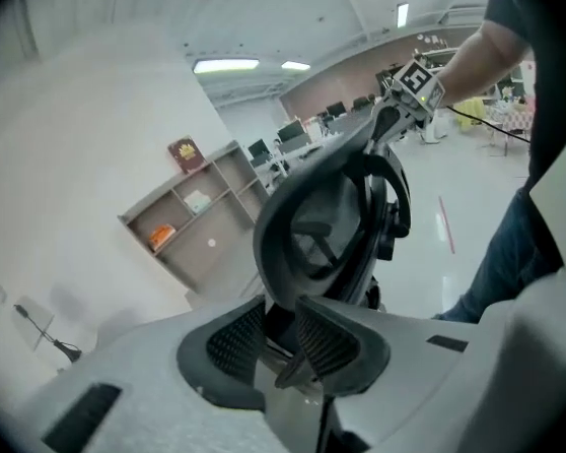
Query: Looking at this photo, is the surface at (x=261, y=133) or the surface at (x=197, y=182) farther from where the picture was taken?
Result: It's the surface at (x=261, y=133).
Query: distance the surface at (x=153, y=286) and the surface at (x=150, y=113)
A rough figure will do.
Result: 109 centimeters or so.
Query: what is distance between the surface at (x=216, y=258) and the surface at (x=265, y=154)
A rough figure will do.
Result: Best guess: 312 centimeters.
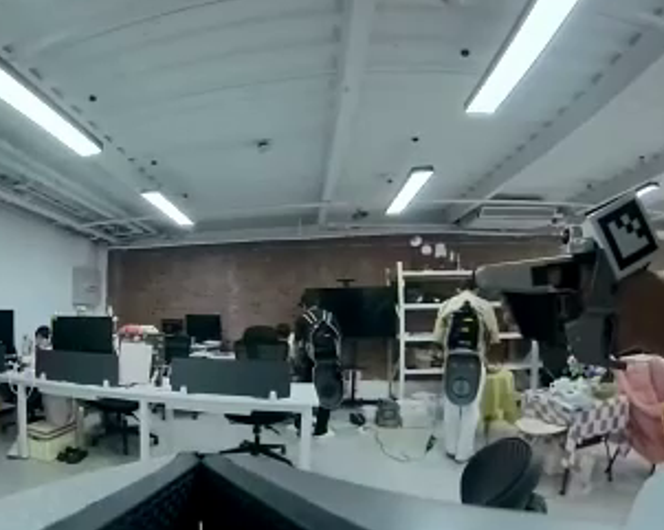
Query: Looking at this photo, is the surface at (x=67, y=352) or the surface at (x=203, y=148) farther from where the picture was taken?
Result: It's the surface at (x=203, y=148).
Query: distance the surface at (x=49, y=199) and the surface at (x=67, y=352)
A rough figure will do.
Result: 241 centimeters or so.
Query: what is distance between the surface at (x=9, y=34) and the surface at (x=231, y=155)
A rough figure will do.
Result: Best guess: 217 centimeters.
